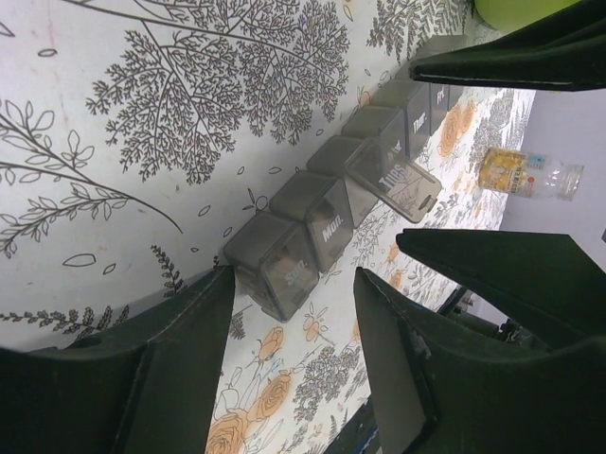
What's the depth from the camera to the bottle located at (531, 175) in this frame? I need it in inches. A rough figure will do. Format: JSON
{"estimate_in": 16}
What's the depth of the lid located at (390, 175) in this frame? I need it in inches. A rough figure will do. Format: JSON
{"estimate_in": 7}
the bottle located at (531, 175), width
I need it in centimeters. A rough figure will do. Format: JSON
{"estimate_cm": 5}
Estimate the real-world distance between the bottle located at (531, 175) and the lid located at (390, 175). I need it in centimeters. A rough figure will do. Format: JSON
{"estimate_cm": 33}
